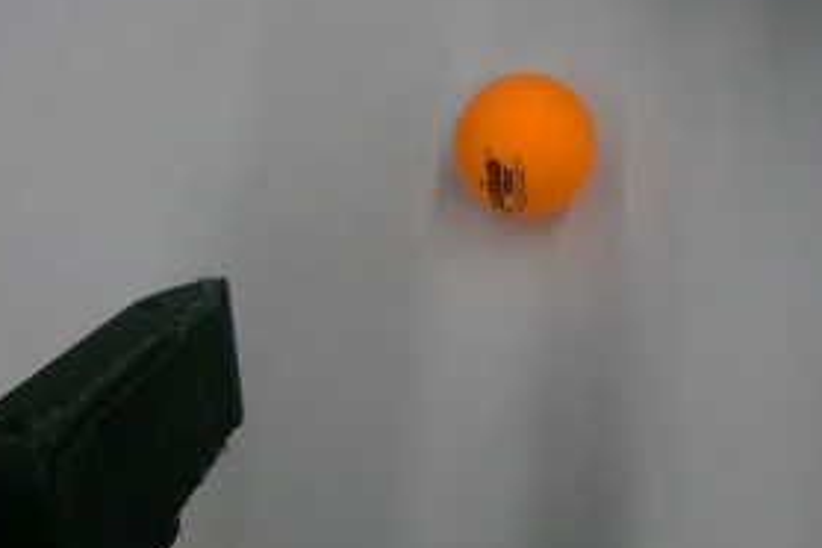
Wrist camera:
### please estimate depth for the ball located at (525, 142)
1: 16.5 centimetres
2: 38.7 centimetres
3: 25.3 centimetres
1

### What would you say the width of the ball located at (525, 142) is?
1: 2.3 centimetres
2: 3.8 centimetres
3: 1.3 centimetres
2

